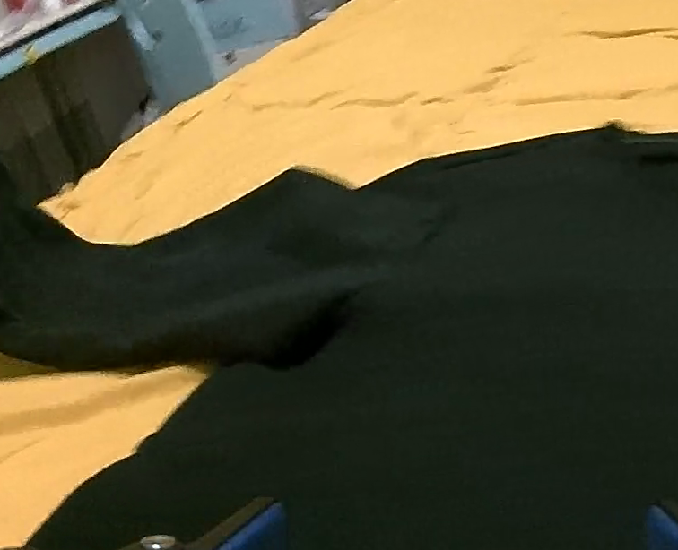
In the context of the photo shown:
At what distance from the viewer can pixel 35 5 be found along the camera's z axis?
2227 mm

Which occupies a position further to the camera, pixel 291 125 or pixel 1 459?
pixel 291 125

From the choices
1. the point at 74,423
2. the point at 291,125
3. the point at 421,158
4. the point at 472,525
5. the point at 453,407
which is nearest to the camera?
the point at 472,525

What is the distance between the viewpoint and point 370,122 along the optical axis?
636mm

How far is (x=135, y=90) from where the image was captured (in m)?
2.657

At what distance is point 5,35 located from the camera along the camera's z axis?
76.40 inches

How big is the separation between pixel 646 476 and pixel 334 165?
0.400m

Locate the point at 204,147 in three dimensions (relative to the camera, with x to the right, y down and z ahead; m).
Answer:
(-0.140, -0.131, 0.676)

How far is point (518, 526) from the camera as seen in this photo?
0.213 metres

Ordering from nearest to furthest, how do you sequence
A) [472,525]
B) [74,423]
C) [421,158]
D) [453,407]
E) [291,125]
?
[472,525], [453,407], [74,423], [421,158], [291,125]

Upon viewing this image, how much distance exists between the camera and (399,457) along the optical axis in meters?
0.256

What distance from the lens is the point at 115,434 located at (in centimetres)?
32.5

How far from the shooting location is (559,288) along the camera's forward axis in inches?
12.57

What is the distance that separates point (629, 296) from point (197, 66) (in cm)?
119.7

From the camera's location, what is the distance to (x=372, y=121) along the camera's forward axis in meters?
0.635

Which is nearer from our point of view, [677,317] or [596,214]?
[677,317]

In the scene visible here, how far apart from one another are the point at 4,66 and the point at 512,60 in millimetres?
1771

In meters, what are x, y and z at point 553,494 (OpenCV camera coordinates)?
(0.074, 0.077, 0.219)

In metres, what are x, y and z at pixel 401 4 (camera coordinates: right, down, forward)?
(0.097, -0.500, 1.173)

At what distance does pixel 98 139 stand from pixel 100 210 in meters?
2.318

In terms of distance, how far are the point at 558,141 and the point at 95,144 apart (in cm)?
256.8

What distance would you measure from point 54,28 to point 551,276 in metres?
2.192

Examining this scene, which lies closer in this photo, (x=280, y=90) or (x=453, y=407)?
(x=453, y=407)
